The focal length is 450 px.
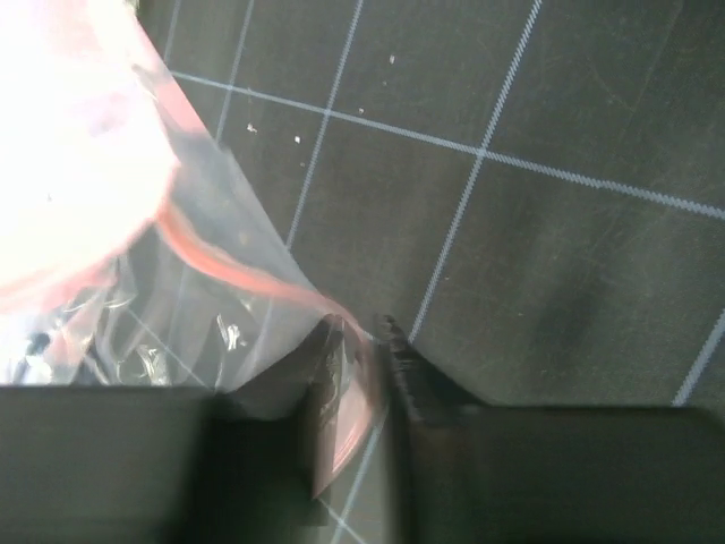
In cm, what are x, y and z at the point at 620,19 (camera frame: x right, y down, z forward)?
(9.9, -9.7, 17.0)

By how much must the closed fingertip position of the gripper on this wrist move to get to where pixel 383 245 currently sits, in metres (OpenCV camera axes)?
(0.013, -0.032, 0.089)

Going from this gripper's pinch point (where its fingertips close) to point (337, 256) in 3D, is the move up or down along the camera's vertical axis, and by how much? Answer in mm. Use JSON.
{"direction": "up", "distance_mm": 27}

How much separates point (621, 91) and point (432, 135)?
83mm

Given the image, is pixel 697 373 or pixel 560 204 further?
pixel 560 204

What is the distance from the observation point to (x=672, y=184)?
6.28 inches

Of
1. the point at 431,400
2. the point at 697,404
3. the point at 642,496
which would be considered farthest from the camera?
the point at 697,404

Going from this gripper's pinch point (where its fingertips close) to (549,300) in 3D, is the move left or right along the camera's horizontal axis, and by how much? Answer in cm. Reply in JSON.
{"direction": "right", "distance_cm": 8.1}

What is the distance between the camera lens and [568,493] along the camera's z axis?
0.03m

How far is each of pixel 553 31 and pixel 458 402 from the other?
17.8 cm

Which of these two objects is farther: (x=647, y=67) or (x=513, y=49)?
(x=513, y=49)

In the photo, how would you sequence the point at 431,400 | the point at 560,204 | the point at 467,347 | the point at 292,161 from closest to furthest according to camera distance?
the point at 431,400 < the point at 560,204 < the point at 467,347 < the point at 292,161

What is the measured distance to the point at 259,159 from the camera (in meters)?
0.30

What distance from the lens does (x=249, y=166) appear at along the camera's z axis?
0.31 m

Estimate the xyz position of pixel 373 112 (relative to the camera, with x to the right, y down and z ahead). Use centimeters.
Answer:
(0.5, -8.7, 24.3)

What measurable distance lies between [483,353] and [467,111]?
0.371ft

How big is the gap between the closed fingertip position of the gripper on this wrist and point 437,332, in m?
0.08

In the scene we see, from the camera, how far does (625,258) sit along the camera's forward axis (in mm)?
168

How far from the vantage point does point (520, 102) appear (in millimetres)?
194

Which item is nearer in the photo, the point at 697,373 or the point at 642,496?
the point at 642,496

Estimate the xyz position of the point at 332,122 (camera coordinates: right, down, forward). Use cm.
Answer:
(-1.9, -8.8, 26.1)

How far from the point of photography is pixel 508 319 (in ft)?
0.64

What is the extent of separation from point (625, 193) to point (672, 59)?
49mm

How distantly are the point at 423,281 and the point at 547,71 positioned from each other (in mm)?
108

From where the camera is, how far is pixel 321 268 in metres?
0.27

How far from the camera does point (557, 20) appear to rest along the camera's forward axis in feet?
0.60

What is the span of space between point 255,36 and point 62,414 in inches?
12.90
